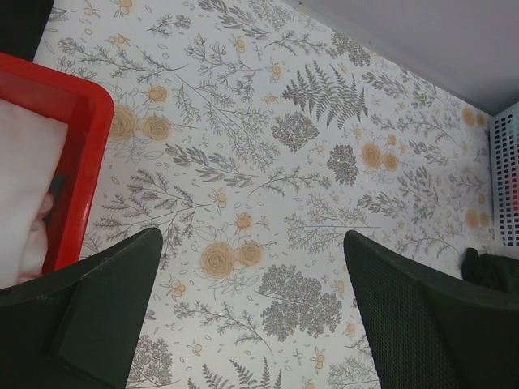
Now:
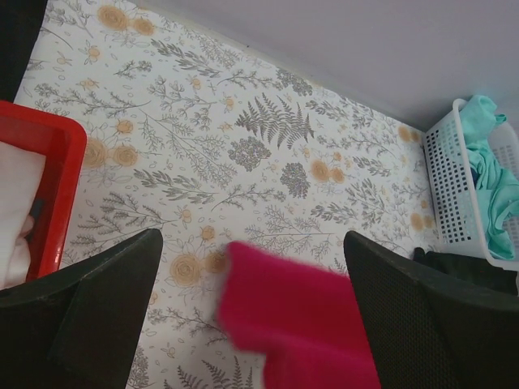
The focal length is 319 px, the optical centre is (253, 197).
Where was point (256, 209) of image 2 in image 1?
[298, 196]
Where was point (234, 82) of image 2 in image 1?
[283, 46]
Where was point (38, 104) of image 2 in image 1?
[61, 62]
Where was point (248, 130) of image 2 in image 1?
[295, 104]
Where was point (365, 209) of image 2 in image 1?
[417, 202]
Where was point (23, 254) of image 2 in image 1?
[39, 240]
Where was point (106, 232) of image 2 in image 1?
[133, 215]
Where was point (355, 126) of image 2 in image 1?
[415, 105]
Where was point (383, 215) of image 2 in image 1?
[436, 209]
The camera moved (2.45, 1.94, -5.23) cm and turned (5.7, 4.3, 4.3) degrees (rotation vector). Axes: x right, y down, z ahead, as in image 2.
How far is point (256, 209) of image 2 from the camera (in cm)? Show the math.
Same point in image 1: (298, 196)
Lens distortion: small
Corrected for the turn = (298, 196) rotated by (-5.7, -4.3, -4.3) degrees = (275, 225)
Parallax in x = 275 - 256 = 19 px
Pixels from centre = 275 - 253 = 22 px
Depth = (focal length * move right - pixels from centre * move ahead) / parallax = (319 * 2.45 - 22 * (-5.23)) / 19 = (781.55 - (-115.06)) / 19 = 896.61 / 19 = 47.2 cm
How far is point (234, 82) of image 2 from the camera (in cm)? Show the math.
Same point in image 1: (283, 46)
Lens distortion: small
Corrected for the turn = (283, 46) rotated by (-5.7, -4.3, -4.3) degrees = (249, 83)
Parallax in x = 249 - 234 = 15 px
Pixels from centre = 249 - 253 = -4 px
Depth = (focal length * move right - pixels from centre * move ahead) / parallax = (319 * 2.45 - (-4) * (-5.23)) / 15 = (781.55 - 20.92) / 15 = 760.63 / 15 = 50.7 cm
